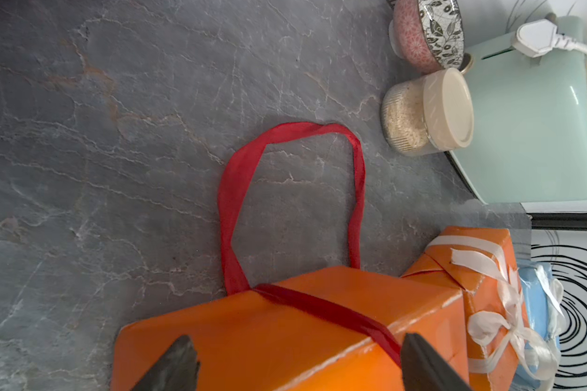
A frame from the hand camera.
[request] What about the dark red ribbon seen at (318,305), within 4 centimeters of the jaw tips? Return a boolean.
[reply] false
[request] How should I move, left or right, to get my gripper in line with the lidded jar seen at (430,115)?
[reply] My answer: right.
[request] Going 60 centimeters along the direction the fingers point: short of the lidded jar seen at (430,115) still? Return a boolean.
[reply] false
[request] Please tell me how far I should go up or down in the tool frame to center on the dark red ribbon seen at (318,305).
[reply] Shift 5.4 centimeters down.
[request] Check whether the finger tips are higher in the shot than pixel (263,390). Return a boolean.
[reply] True.
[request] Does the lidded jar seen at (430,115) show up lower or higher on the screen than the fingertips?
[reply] In the picture, the lidded jar seen at (430,115) appears higher than the fingertips.
